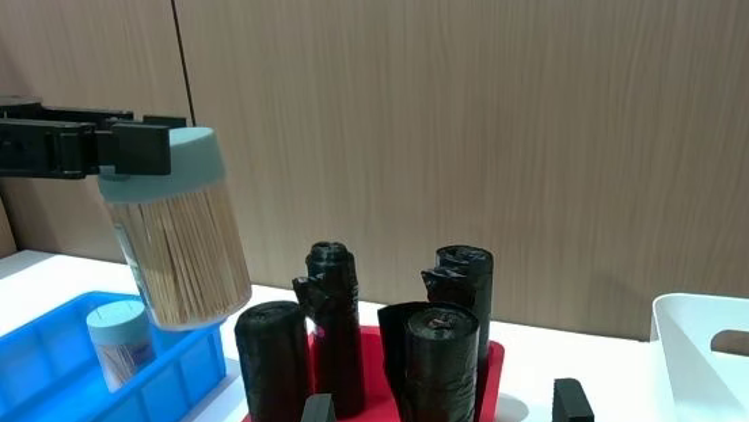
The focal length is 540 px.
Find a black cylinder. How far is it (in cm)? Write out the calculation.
Location: (269, 330)
Edges: (244, 383), (309, 376)
Size in the image = √((309 - 244)² + (383 - 376)²) = 65 px
True size ≈ 4.1 cm
Depth = focal length × true size / size in the image = 540 × 4.1 / 65 = 34.1 cm
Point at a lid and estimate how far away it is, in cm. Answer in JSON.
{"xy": [118, 323], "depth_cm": 48.6}
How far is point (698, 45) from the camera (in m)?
0.49
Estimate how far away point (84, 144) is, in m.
0.18
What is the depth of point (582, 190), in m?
0.57
